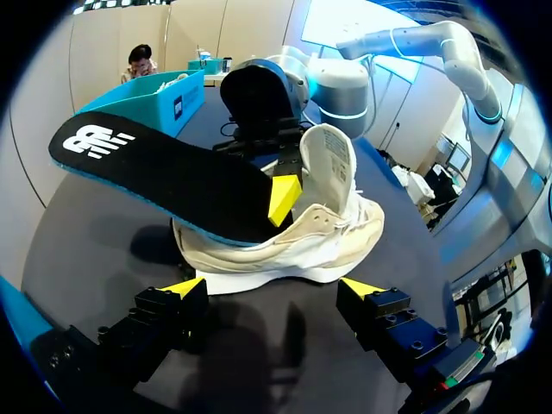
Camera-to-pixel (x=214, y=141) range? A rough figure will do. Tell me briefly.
In this image, the depth of pixel (x=214, y=141) is roughly 39 cm.
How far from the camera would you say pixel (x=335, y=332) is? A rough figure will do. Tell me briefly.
Seen from the camera, pixel (x=335, y=332) lies at a depth of 18 cm.
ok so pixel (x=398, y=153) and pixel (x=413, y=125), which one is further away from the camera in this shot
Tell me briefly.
Looking at pixel (x=398, y=153) and pixel (x=413, y=125), the one further back is pixel (x=398, y=153).
